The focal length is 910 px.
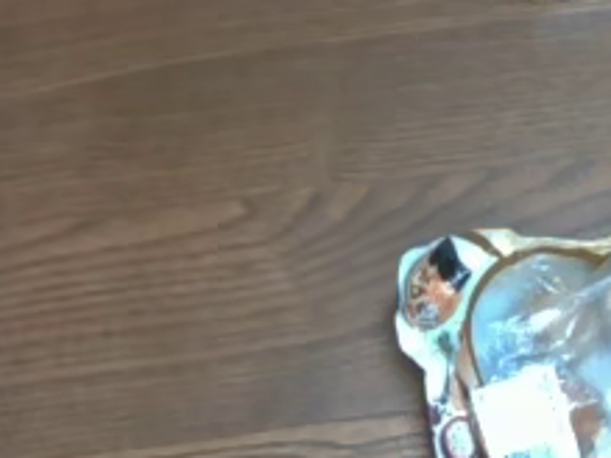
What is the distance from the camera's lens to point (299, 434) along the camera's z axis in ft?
1.435

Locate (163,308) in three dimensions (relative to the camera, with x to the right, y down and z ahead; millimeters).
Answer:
(-68, 40, 473)

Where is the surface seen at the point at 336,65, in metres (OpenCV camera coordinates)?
(0.019, -0.089, 0.512)

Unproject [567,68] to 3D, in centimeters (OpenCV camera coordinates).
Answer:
(14.5, -8.9, 49.1)

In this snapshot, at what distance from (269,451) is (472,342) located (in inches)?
4.44

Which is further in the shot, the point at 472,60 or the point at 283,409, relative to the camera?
the point at 472,60

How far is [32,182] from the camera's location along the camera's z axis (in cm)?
51.0

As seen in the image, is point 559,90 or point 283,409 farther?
point 559,90

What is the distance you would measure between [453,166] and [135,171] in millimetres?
166

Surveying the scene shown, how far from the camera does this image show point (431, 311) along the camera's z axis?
0.416 meters

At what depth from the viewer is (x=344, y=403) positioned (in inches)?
17.32

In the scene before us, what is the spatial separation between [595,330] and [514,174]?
111mm

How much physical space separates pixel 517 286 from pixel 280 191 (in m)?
0.143

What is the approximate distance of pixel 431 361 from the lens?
41.2cm

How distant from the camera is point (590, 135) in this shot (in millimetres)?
474

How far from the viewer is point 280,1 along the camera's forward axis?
20.99 inches

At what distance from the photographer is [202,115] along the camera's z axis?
511 millimetres

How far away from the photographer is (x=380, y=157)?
487 millimetres

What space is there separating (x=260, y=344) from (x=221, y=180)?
0.093 meters

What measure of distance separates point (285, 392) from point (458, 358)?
0.299ft
